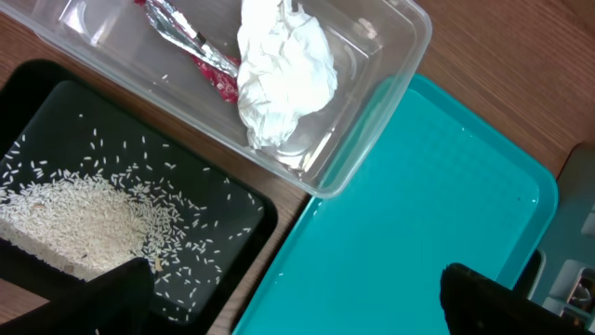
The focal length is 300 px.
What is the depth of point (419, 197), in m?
0.382
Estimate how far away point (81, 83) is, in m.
0.300
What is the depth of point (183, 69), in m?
0.316
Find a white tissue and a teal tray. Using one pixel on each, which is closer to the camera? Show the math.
White tissue: at (288, 73), depth ≈ 29.4 cm
Teal tray: at (447, 201), depth ≈ 39.0 cm
Comparison: 29.4 < 39.0
Closer to the camera: white tissue
